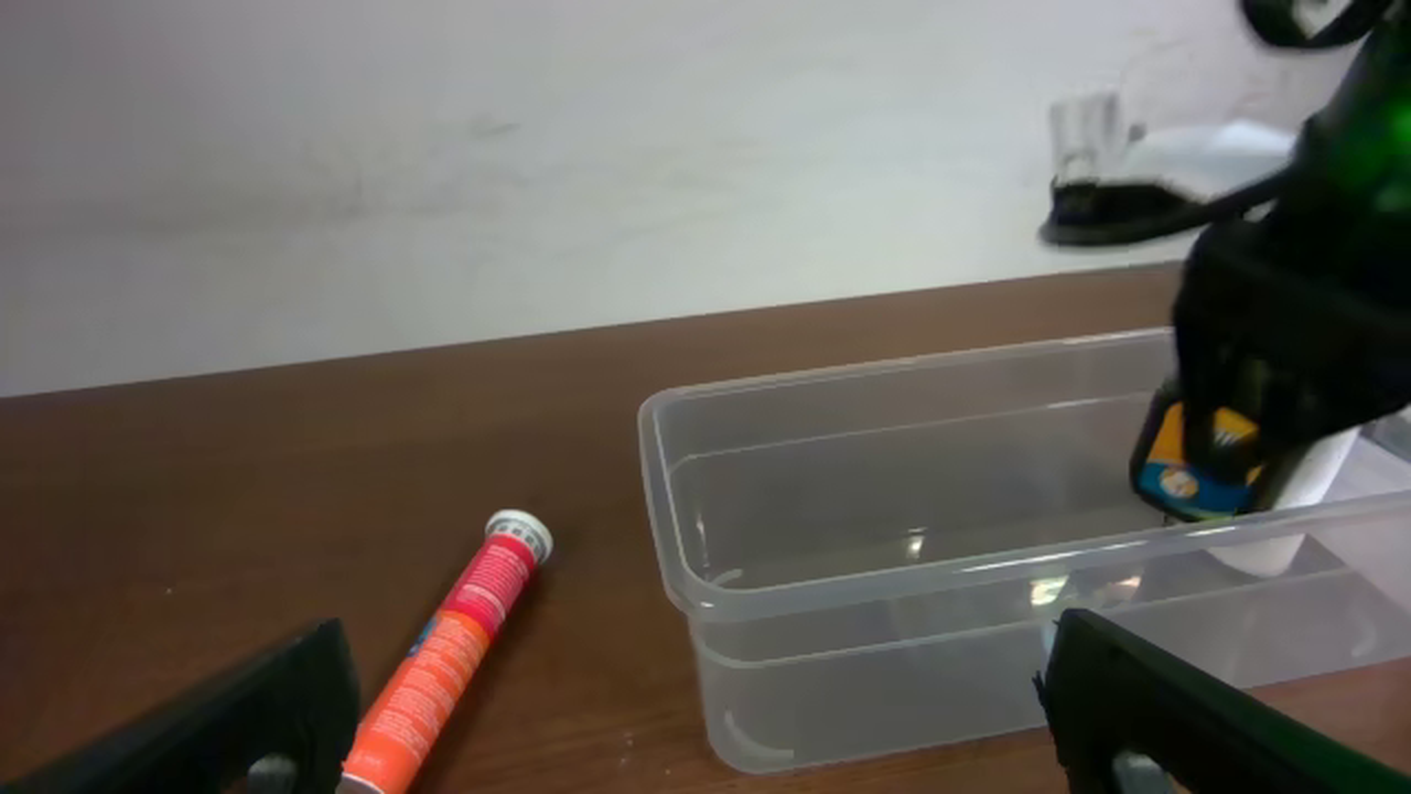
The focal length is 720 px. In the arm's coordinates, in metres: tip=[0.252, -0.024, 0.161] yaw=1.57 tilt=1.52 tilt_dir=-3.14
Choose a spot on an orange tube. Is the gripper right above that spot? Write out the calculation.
Orange tube: at (404, 720)
Where the gripper would land: below the picture
Offset right in the picture: about -0.119 m
Offset up in the picture: about 0.104 m
Picture right, in the arm's axes = (cos(yaw), sin(yaw)) = (cos(1.57), sin(1.57)) = (0.001, 1.000)
Picture up, in the arm's axes = (-sin(yaw), cos(yaw)) = (-1.000, 0.001)
Move = offset right * picture right + offset up * picture up = -0.119 * (0.001, 1.000) + 0.104 * (-1.000, 0.001) = (-0.104, -0.119) m
New position = tip + move = (0.252, -0.024) + (-0.104, -0.119) = (0.148, -0.143) m
Length of the move = sqrt((-0.104)^2 + (-0.119)^2) = 0.158 m
Lined up (within 0.02 m)? 0.158 >= 0.02, so no
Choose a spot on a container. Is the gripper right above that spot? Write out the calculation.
Container: at (894, 508)
Where the gripper would land: below the picture
Offset right in the picture: about 0.086 m
Offset up in the picture: about 0.223 m
Picture right, in the arm's axes = (cos(yaw), sin(yaw)) = (cos(1.57), sin(1.57)) = (0.001, 1.000)
Picture up, in the arm's axes = (-sin(yaw), cos(yaw)) = (-1.000, 0.001)
Move = offset right * picture right + offset up * picture up = 0.086 * (0.001, 1.000) + 0.223 * (-1.000, 0.001) = (-0.223, 0.086) m
New position = tip + move = (0.252, -0.024) + (-0.223, 0.086) = (0.029, 0.062) m
Length of the move = sqrt((-0.223)^2 + 0.086^2) = 0.239 m
Lined up (within 0.02 m)? 0.239 >= 0.02, so no
